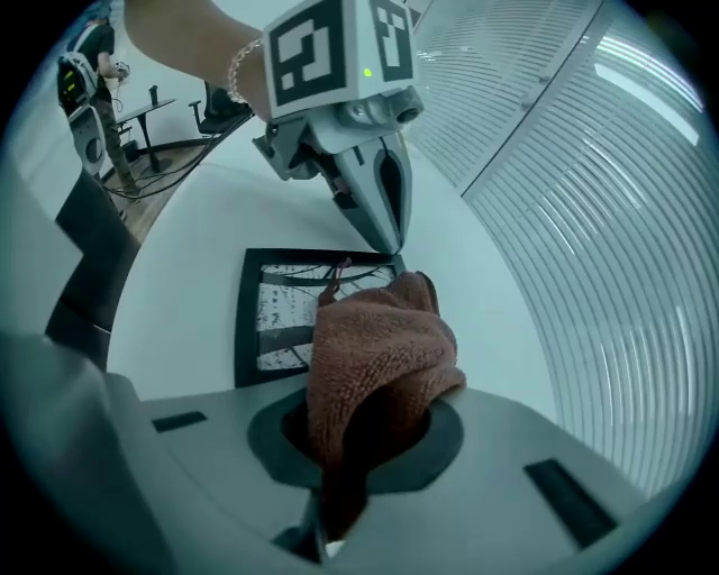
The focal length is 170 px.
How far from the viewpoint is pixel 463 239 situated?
0.285 metres

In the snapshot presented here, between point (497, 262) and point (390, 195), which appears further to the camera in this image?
point (497, 262)

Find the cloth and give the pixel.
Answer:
(376,348)

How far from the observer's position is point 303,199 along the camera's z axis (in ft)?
0.653

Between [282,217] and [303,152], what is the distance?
0.085 metres

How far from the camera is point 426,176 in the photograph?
0.403 meters

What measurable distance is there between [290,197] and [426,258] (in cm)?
19.8

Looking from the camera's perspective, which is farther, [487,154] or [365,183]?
[487,154]

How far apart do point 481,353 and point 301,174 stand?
0.907ft

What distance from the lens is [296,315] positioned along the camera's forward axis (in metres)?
0.129

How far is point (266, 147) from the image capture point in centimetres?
11.7

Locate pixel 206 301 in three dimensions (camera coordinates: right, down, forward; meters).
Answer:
(-0.124, 0.013, 0.108)

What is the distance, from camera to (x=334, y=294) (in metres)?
0.146

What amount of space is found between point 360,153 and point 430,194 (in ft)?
1.000

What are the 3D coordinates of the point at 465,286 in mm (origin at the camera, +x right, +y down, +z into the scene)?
(153, 3, 224)

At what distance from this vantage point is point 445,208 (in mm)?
325

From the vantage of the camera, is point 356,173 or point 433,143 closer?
point 356,173

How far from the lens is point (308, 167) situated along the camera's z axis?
0.123 meters
